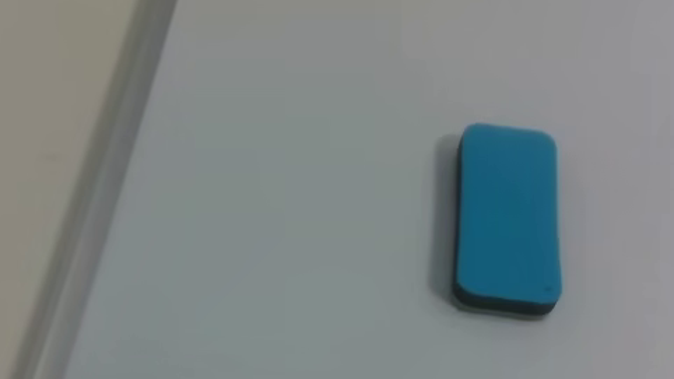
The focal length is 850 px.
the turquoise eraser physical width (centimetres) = 4.9
